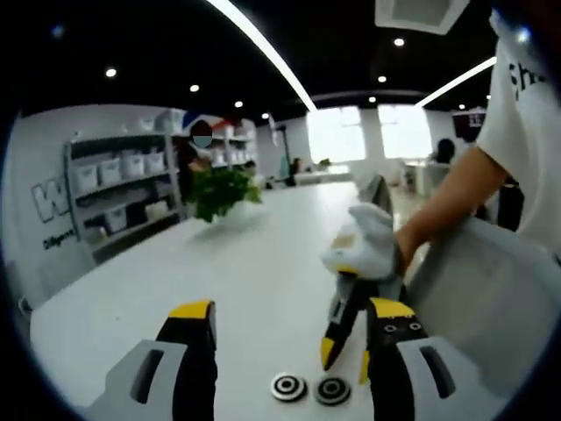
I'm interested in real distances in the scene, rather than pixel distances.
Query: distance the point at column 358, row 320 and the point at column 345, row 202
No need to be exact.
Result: The 3D distance between the point at column 358, row 320 and the point at column 345, row 202 comes to 84 centimetres.
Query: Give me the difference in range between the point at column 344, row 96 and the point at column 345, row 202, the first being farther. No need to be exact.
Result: The point at column 344, row 96 sits deeper in the scene than the point at column 345, row 202, by 324 centimetres.
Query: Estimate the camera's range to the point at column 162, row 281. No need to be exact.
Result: The point at column 162, row 281 appears at a camera distance of 45 centimetres.
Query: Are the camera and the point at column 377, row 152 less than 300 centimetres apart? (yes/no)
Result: No.
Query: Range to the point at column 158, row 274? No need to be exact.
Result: The point at column 158, row 274 is at a depth of 48 centimetres.
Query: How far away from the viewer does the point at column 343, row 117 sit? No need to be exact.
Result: Along the camera's viewing axis, the point at column 343, row 117 is 452 centimetres out.
